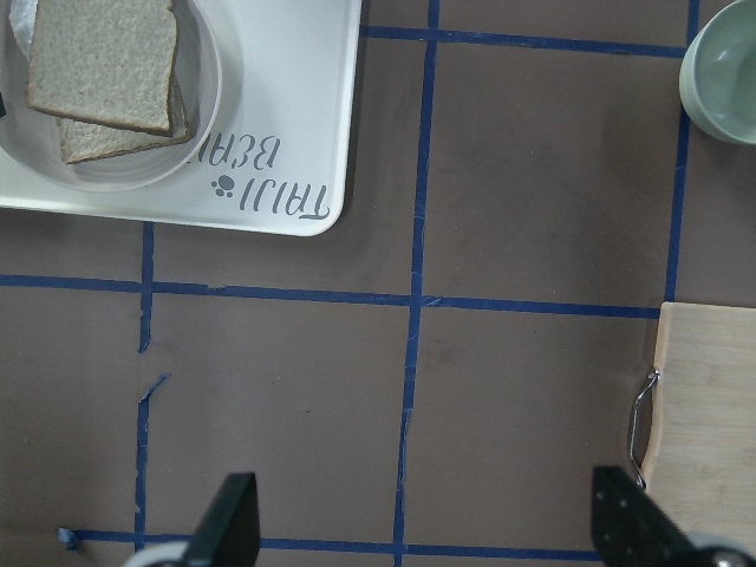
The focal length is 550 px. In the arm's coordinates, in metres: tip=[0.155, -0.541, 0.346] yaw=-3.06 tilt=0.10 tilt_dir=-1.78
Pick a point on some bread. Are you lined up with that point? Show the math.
Bread: at (100, 65)
Going straight down, the gripper lands at: (384, 341)
Gap right in the image ≈ -0.225 m
Gap up in the image ≈ 0.235 m
Image right, in the arm's axes = (cos(yaw), sin(yaw)) = (cos(-3.06), sin(-3.06)) = (-0.997, -0.082)
Image up, in the arm's axes = (-sin(yaw), cos(yaw)) = (0.082, -0.997)
Move = gap right × image right + gap up × image up = -0.225 × (-0.997, -0.082) + 0.235 × (0.082, -0.997) = (0.244, -0.216) m
Goal = tip + move = (0.155, -0.541) + (0.244, -0.216) = (0.399, -0.757) m
Length of the move = √(0.244² + (-0.216)²) = 0.326 m
Lined up (within 0.02 m)? 0.326 ≥ 0.02, so no
